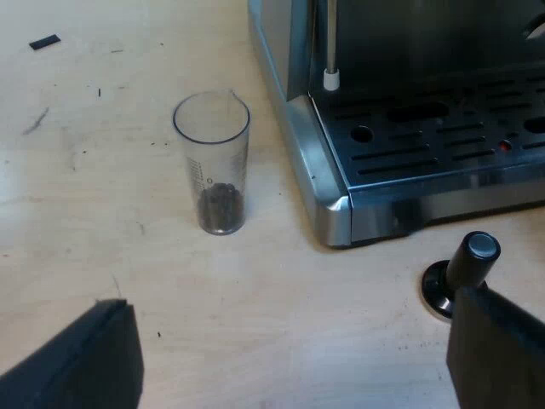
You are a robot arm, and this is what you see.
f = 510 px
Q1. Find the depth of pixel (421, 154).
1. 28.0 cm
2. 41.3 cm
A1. 2. 41.3 cm

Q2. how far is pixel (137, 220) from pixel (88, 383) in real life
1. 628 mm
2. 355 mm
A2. 2. 355 mm

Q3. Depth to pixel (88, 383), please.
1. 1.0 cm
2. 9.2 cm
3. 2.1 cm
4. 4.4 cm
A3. 2. 9.2 cm

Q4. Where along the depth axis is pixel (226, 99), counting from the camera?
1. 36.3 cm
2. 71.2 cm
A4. 1. 36.3 cm

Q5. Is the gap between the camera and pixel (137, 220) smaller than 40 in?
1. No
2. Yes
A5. 2. Yes

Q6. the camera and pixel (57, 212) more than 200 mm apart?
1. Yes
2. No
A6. 1. Yes

